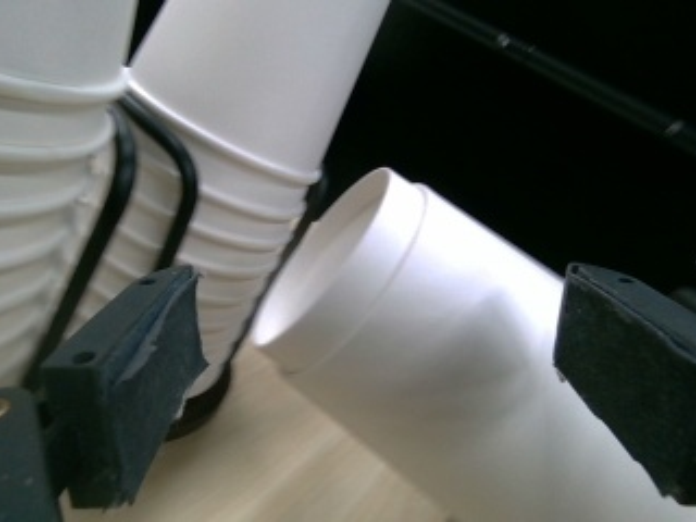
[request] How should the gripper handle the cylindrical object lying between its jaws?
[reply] Grip its sides gently.
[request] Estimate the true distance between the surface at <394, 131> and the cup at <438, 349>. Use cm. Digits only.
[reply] 117.5
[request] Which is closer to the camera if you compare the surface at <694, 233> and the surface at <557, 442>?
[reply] surface at <557, 442>
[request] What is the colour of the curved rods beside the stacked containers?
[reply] Black.
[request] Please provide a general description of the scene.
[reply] Two stacks of nested, ribbed-looking containers stand on the left, supported by curved rods, while a smooth cylindrical object lies tilted beside them. The objects rest on a light, wood-like surface in front of a dark background. The two jaws of a gripper are visible at the left and right edges of the view.
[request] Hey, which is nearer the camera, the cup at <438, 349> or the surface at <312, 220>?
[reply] cup at <438, 349>
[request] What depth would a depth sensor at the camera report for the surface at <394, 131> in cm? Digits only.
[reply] 122.5
